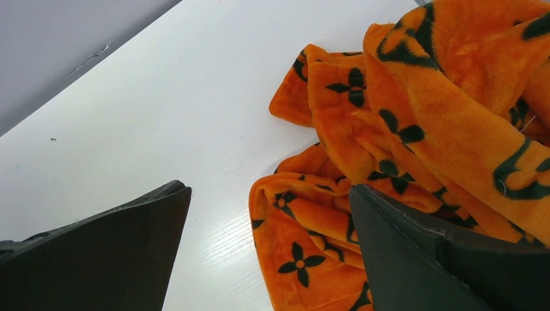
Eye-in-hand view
Q: How much reach is still needed along the approach axis to get level with the orange folds at (415, 104)? Use mm.
A: 72
Q: I need to line up with the orange folds at (415, 104). How far sideways? Use mm. Positive means right.
A: 103
